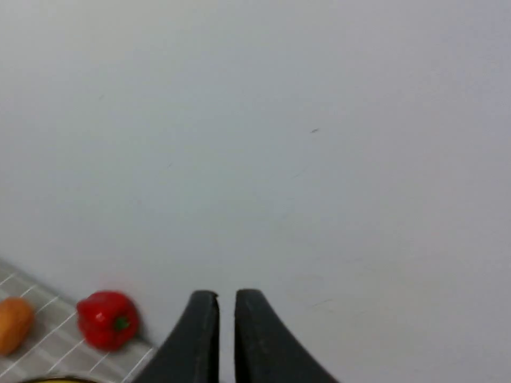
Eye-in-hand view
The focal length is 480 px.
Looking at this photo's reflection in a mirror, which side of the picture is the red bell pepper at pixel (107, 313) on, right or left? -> right
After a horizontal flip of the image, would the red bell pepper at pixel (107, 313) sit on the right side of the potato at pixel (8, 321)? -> no
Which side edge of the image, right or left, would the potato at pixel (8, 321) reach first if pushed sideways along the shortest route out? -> left
